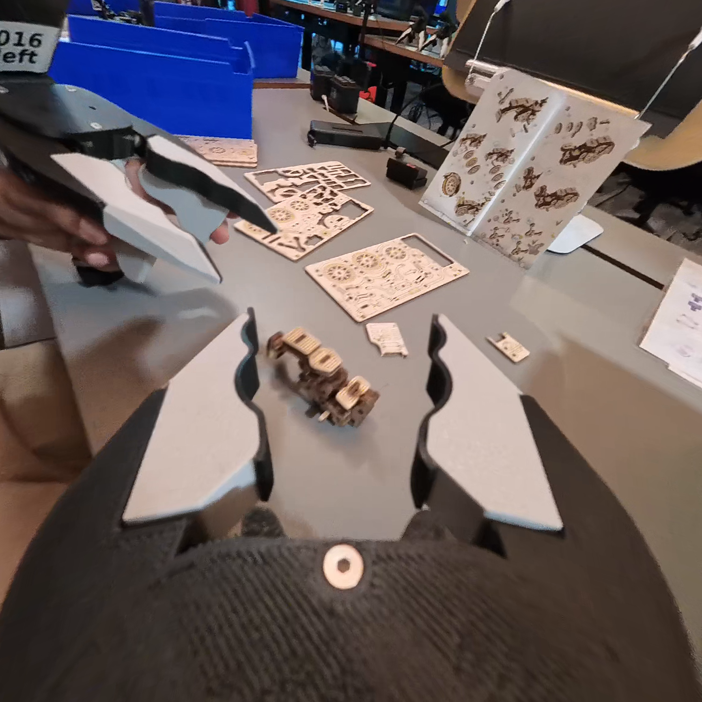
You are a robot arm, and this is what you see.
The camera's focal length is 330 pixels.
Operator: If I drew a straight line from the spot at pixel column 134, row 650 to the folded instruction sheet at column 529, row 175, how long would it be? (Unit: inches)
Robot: Roughly 18.6 in.
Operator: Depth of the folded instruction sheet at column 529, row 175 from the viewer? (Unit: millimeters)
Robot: Roughly 374 mm.
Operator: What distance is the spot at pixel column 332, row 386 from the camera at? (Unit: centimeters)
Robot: Roughly 21.0 cm.
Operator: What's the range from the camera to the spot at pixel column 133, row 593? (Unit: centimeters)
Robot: Roughly 4.8 cm.
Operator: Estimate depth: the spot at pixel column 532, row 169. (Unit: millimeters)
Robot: Roughly 372 mm.
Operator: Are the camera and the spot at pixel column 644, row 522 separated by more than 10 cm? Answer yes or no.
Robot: Yes.
